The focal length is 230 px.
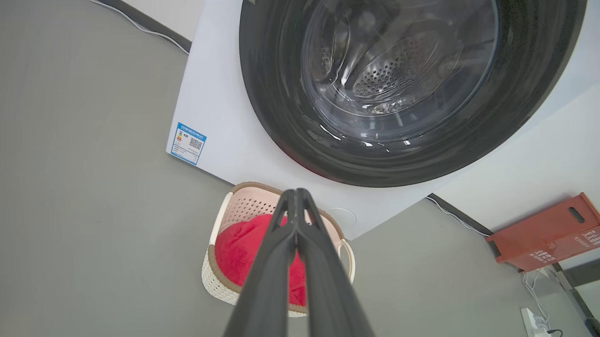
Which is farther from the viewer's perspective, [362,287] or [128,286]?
[362,287]

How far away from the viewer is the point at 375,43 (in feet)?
1.305

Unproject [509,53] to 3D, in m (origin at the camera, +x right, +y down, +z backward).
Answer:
(0.314, -0.160, -0.325)

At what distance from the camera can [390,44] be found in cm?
39.4

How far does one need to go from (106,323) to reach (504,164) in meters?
1.397

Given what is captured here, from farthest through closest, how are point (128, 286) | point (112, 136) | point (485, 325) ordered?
point (485, 325) → point (112, 136) → point (128, 286)

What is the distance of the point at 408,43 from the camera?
387 mm

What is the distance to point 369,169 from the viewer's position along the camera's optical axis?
0.485 m

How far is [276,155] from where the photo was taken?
21.39 inches

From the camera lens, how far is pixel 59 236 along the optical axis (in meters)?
0.401

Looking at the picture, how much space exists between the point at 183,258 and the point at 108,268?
131 mm

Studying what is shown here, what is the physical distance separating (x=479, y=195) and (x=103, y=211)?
1463 millimetres

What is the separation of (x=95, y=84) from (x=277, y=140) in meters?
0.600

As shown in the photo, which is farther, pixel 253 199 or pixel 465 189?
pixel 465 189

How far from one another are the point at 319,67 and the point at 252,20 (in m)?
0.142

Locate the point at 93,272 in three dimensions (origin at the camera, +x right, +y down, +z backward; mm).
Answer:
(-370, 203, -394)

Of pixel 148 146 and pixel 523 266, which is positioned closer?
pixel 148 146

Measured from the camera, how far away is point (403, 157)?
1.509ft

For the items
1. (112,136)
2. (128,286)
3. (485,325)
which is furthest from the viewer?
(485,325)

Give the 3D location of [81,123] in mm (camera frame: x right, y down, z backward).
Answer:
(-546, -93, -554)

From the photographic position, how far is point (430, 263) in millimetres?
904

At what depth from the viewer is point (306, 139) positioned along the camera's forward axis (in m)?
0.465

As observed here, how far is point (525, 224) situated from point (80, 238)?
1751mm
